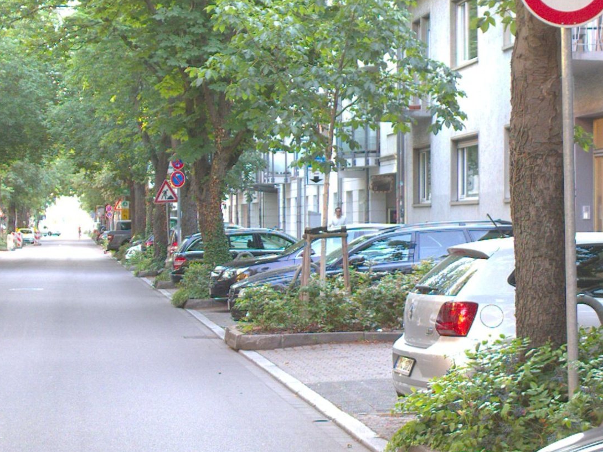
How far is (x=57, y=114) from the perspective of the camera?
7534 cm

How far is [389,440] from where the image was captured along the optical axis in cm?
1378

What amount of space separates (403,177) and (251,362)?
113 feet

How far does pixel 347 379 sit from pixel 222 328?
965 centimetres

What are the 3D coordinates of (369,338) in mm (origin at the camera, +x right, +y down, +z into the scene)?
(841, 1397, 23653)

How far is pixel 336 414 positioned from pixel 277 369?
16.2 feet

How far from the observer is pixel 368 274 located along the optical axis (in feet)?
85.3

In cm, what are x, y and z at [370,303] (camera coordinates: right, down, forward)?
(88, 98, 2418)

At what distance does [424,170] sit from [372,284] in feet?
80.1

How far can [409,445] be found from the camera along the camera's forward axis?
1211 centimetres

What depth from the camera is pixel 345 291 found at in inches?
948

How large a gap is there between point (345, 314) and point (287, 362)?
2798 millimetres

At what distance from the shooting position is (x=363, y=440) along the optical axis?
1409cm

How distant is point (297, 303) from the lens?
24.0 meters

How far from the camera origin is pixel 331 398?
1715 cm

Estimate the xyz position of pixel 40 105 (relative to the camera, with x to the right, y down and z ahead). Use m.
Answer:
(-10.44, -4.80, 75.72)

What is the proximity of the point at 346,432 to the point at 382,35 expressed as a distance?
33.1 ft

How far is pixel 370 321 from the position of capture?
24365 mm
